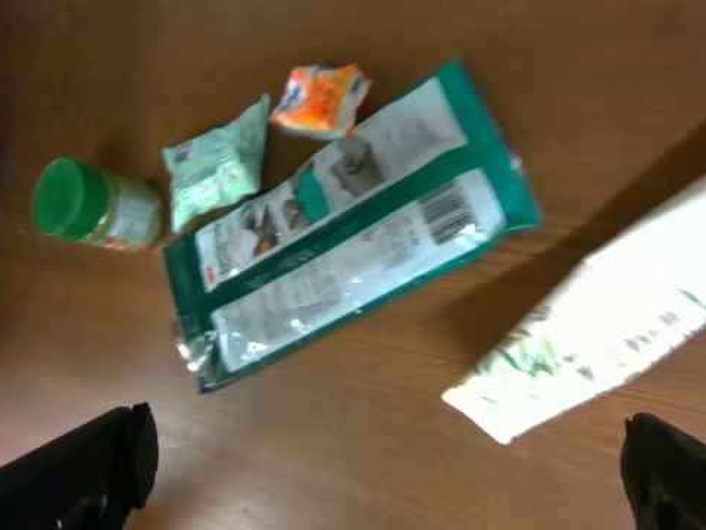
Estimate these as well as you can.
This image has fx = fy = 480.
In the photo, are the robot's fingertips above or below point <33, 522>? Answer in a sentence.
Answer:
In the photo, the robot's fingertips are above point <33, 522>.
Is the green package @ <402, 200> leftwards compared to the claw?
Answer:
No
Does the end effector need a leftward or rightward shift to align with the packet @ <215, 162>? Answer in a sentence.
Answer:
Pretty sure it's left.
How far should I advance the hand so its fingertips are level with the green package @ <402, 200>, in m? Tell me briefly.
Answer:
About 0.248m, forward only.
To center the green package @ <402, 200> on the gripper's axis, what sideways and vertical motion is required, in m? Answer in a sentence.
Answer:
It's 0.016m right and 0.027m down.
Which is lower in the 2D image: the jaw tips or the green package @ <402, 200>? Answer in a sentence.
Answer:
The jaw tips are lower in the 2D image.
